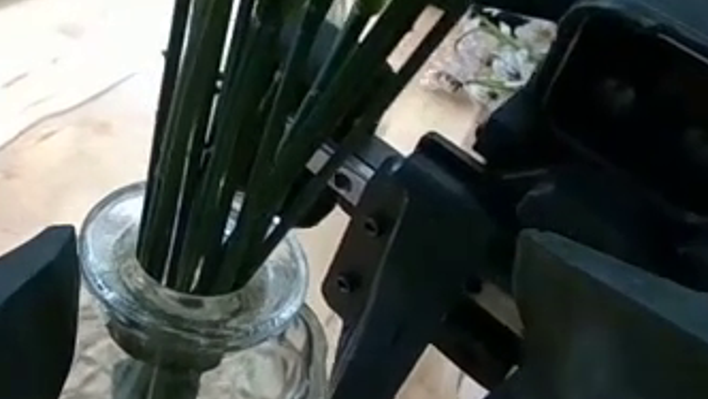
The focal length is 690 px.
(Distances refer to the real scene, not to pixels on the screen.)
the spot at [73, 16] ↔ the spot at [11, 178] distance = 140 mm
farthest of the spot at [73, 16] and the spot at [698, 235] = The spot at [73, 16]
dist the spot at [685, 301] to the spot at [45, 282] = 78 mm
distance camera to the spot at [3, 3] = 344 mm
